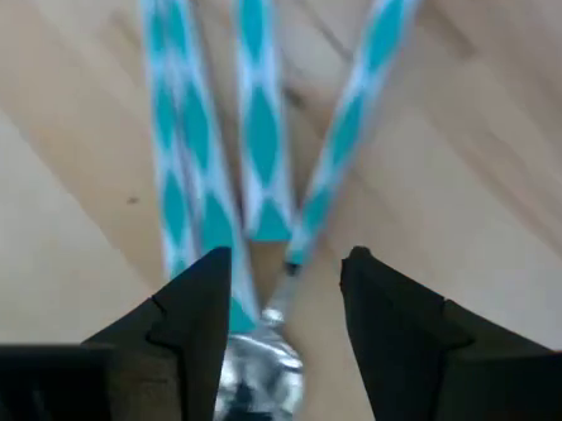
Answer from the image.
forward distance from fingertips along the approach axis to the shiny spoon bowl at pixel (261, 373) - 1.3 cm
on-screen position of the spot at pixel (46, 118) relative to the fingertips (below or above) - Above
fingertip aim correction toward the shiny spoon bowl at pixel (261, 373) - Left: 0.6 cm, down: 5.0 cm
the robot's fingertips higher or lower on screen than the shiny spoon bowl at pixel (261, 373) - Higher
